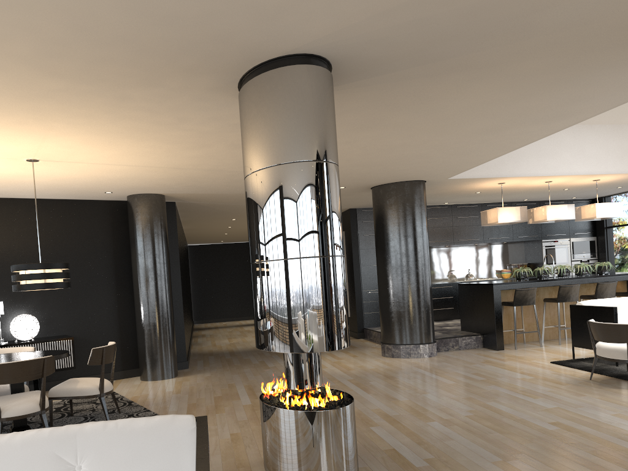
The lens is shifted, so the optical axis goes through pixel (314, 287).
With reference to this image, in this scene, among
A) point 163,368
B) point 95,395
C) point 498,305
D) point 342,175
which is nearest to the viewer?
point 95,395

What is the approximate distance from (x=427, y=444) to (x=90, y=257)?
5.95m

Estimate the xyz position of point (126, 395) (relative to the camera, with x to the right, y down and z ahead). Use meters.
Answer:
(-2.41, 1.39, 6.95)

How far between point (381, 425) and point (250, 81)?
305cm

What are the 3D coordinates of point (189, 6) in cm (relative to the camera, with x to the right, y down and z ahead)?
(-62, -139, 267)

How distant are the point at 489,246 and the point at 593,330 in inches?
275

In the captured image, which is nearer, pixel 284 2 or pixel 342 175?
pixel 284 2

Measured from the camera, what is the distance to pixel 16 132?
14.9ft

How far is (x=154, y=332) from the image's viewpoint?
7903mm

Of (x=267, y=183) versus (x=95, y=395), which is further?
(x=95, y=395)

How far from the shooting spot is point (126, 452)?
2253 millimetres

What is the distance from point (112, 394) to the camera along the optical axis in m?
5.86

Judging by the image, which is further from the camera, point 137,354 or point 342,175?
point 137,354

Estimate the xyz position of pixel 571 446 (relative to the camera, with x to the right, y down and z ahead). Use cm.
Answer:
(188, 116, 395)

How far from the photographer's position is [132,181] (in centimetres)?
691

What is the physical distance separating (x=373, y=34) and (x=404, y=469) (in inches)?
110

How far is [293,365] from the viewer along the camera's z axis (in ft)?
12.0

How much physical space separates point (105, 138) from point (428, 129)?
3.05 meters

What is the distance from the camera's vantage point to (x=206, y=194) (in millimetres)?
8280

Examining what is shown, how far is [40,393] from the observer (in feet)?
16.1

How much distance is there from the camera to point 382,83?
155 inches

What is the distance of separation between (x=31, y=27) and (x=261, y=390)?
2.58 metres

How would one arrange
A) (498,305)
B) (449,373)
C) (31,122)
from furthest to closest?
(498,305) → (449,373) → (31,122)
